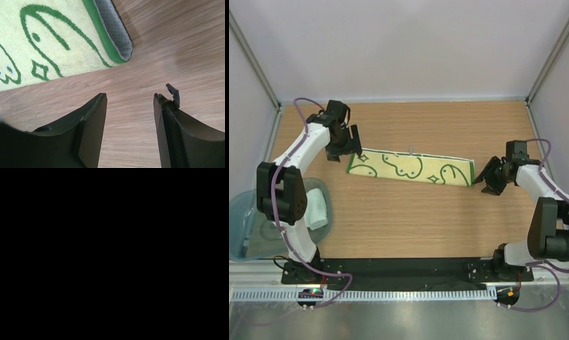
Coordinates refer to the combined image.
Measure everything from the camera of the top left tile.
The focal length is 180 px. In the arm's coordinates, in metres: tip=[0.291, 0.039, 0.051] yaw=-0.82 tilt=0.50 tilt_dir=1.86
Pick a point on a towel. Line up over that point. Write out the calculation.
Towel: pixel (40, 34)
Going straight down, the gripper lands at: (147, 71)
Offset right in the picture: about -0.131 m
Offset up in the picture: about 0.015 m
Picture right, in the arm's axes = (cos(yaw), sin(yaw)) = (cos(-0.82), sin(-0.82)) = (0.682, -0.731)
Picture up, in the arm's axes = (-sin(yaw), cos(yaw)) = (0.731, 0.682)
Move = offset right * picture right + offset up * picture up = -0.131 * (0.682, -0.731) + 0.015 * (0.731, 0.682) = (-0.078, 0.106) m
Target = tip + move = (0.291, 0.039) + (-0.078, 0.106) = (0.213, 0.145) m
Length of the move = sqrt((-0.078)^2 + 0.106^2) = 0.132 m
Already lined up (within 0.02 m)? 0.132 >= 0.02, so no
